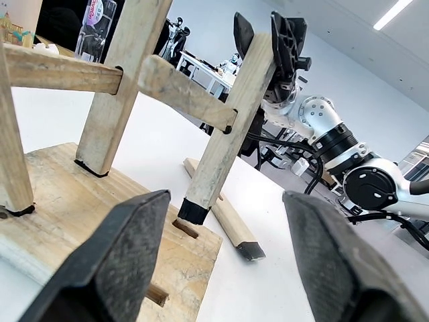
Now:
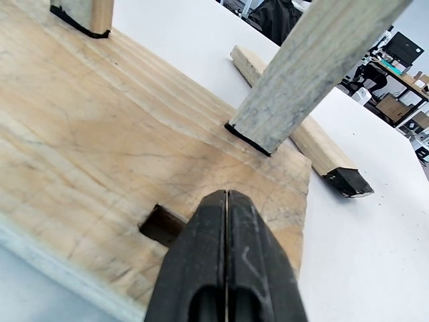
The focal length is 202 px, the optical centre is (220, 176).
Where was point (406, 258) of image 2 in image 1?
[288, 300]
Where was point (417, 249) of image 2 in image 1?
[300, 293]
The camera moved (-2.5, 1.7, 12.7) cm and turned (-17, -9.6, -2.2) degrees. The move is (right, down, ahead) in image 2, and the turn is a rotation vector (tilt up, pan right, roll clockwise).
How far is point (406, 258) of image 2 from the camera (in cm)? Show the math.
In image 1: (288, 300)
Lens distortion: small
Corrected for the turn = (288, 300) rotated by (17, 9.6, 2.2) degrees = (313, 236)
Shift in x = 313 - 406 = -93 px
Pixels from centre = 313 - 220 = 93 px
Depth = (focal length × move right - pixels from centre × move ahead) / shift = (202 × (-2.5) - 93 × 12.7) / (-93) = (-505 - 1181.1) / (-93) = -1686.1 / (-93) = 18.1 cm
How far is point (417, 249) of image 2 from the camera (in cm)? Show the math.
In image 1: (300, 293)
Lens distortion: small
Corrected for the turn = (300, 293) rotated by (17, 9.6, 2.2) degrees = (326, 232)
Shift in x = 326 - 417 = -91 px
Pixels from centre = 326 - 220 = 106 px
Depth = (focal length × move right - pixels from centre × move ahead) / shift = (202 × (-2.5) - 106 × 12.7) / (-91) = (-505 - 1346.2) / (-91) = -1851.2 / (-91) = 20.3 cm
